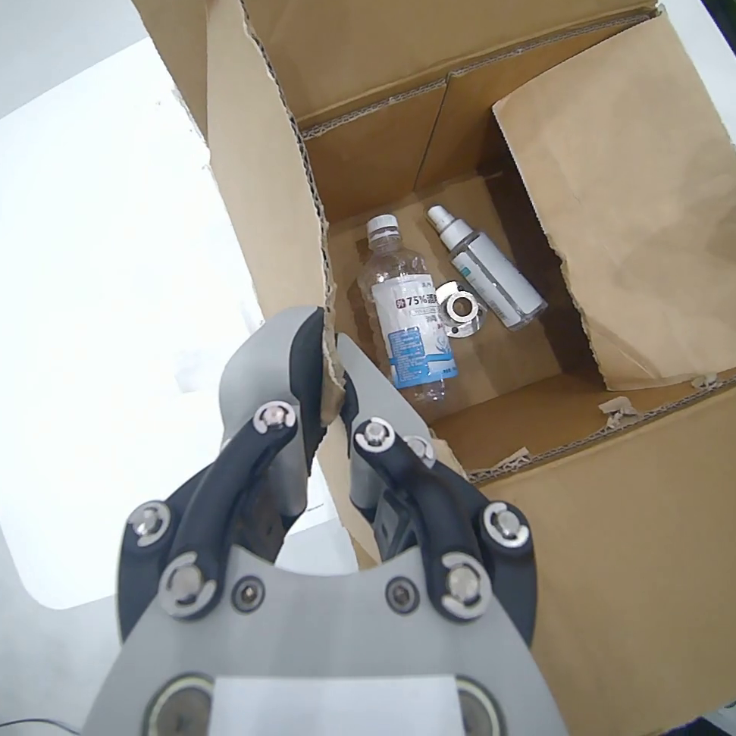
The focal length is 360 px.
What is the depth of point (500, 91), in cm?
25.0
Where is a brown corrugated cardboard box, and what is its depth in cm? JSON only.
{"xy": [680, 528], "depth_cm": 16.7}
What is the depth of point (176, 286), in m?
0.40
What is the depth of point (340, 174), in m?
0.29
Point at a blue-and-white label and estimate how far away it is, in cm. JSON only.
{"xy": [414, 334], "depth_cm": 30.8}
